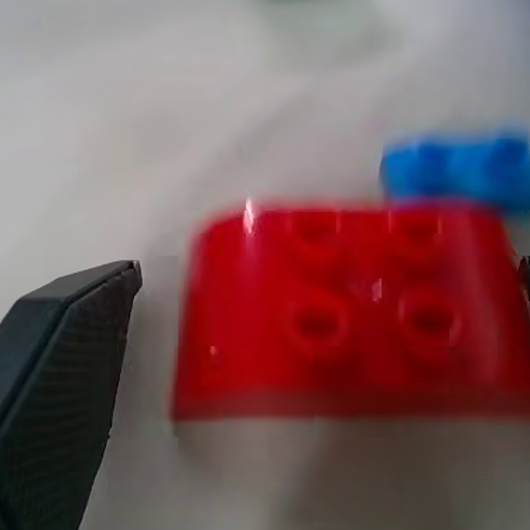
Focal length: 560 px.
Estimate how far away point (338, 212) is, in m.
0.095
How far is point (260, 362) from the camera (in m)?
0.082
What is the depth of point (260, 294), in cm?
8.7
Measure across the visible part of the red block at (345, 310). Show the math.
Physical size ≈ 5.8 cm
Edge pixels: (183, 312), (526, 309)
Size in the image = √((526 − 183)² + (312 − 309)²) = 343 px
